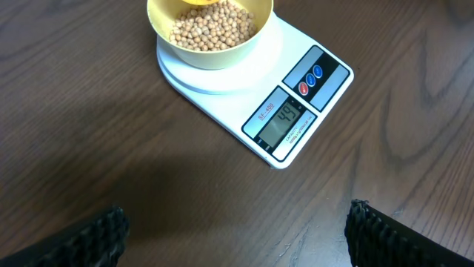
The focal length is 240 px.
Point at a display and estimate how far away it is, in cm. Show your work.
Position in the image: (275, 130)
Endpoints: (272, 118), (287, 130)
Span in pixels = √((287 − 272)² + (130 − 118)²) = 19 px
Real span ≈ 1.9 cm
Distance = focal length × real span / span in pixels = 240 × 1.9 / 19 = 24.0 cm
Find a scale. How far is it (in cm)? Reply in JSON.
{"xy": [270, 96], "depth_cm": 26.0}
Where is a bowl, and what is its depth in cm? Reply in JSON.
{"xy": [161, 15], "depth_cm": 24.1}
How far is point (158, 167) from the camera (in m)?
0.25
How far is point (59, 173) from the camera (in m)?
0.25
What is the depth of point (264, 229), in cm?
23.3
